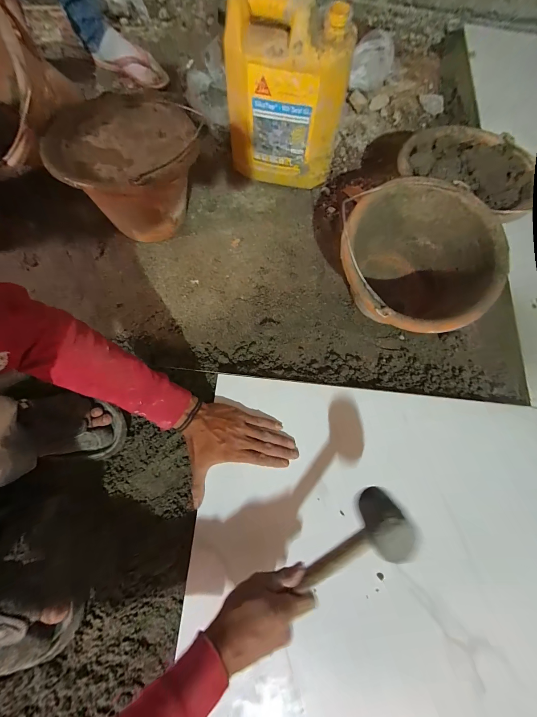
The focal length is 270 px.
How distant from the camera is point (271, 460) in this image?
17.79 inches

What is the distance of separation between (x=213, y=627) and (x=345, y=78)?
84.3 centimetres

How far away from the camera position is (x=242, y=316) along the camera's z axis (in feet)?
1.873

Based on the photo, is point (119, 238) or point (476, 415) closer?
point (476, 415)

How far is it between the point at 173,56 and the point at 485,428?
1.312 m

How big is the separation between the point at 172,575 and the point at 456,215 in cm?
74.0

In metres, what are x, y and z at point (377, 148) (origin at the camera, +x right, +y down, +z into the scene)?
(0.298, -0.571, 0.743)

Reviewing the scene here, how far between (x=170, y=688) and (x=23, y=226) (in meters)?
0.862

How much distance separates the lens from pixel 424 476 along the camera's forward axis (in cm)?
48.0

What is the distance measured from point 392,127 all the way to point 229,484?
3.366ft

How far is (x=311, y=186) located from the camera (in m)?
0.669

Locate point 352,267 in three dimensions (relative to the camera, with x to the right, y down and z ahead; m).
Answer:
(0.133, -0.143, 0.431)

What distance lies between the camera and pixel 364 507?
1.225 ft

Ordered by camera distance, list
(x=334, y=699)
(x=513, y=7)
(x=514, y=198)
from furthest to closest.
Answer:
(x=513, y=7), (x=514, y=198), (x=334, y=699)

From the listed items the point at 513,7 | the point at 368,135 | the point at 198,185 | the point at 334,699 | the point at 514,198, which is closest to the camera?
the point at 334,699

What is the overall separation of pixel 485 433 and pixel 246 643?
19.55 inches

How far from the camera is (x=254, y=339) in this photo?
1.825 ft

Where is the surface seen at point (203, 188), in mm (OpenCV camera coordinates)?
(-158, -413, 665)

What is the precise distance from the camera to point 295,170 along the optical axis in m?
0.636

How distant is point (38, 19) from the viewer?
85.3cm

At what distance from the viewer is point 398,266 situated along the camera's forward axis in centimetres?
59.8

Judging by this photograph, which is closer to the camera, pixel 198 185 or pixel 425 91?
pixel 198 185

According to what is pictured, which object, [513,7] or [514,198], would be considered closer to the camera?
[514,198]
